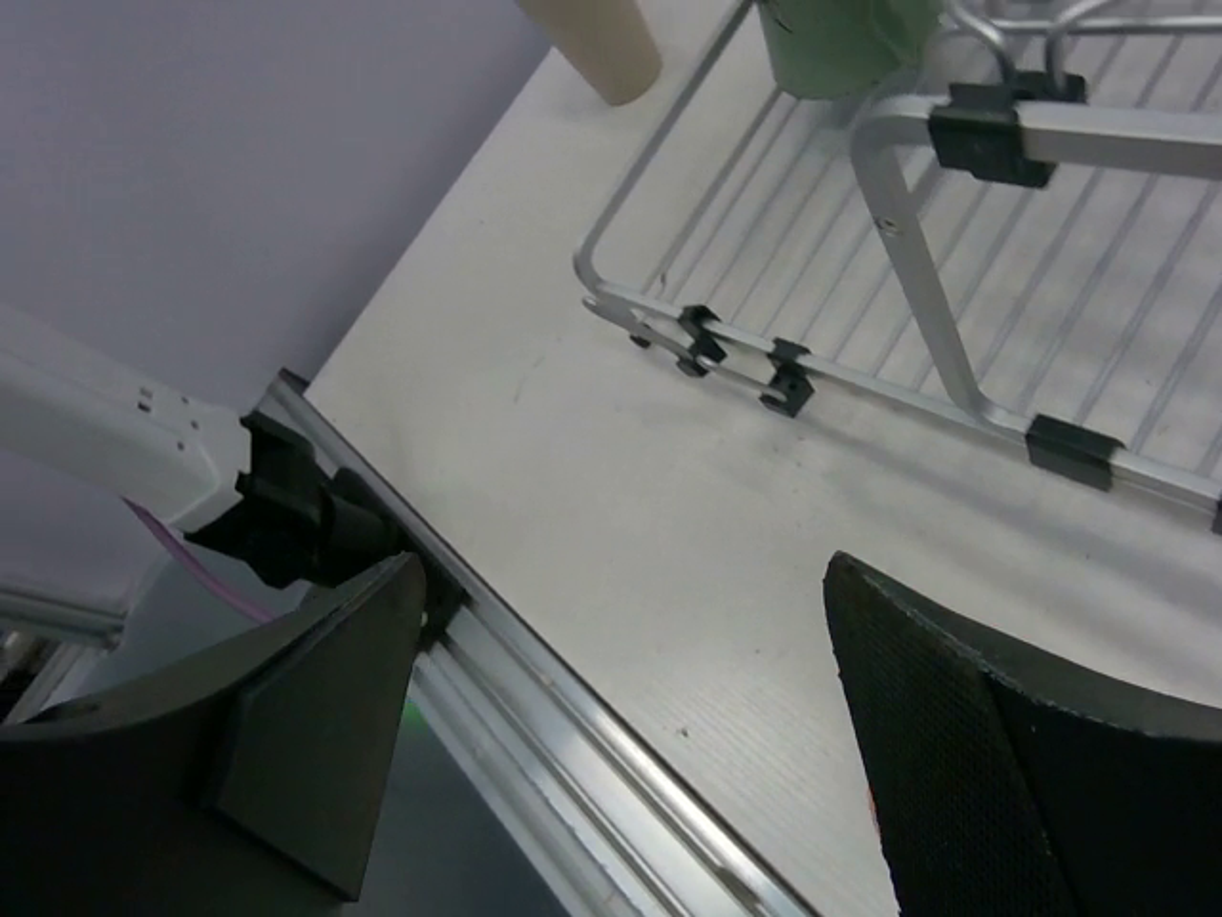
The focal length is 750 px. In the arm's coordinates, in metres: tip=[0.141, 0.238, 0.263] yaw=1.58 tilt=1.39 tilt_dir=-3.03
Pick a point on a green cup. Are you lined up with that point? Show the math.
Green cup: at (833, 48)
Going straight down, the gripper lands at: (912, 732)
Error right in the image ≈ 0.039 m (measured in the arm's xy plane; from this camera angle, the point appears left of the landing spot)
Error up in the image ≈ 0.357 m
Image right, in the arm's axes = (cos(yaw), sin(yaw)) = (cos(1.58), sin(1.58)) = (-0.009, 1.000)
Image up, in the arm's axes = (-sin(yaw), cos(yaw)) = (-1.000, -0.009)
Move = error right × image right + error up × image up = 0.039 × (-0.009, 1.000) + 0.357 × (-1.000, -0.009) = (-0.357, 0.036) m
Goal = tip + move = (0.141, 0.238) + (-0.357, 0.036) = (-0.216, 0.274) m
Length of the move = √((-0.357)² + 0.036²) = 0.359 m
Lined up (within 0.02 m)? 0.359 ≥ 0.02, so no
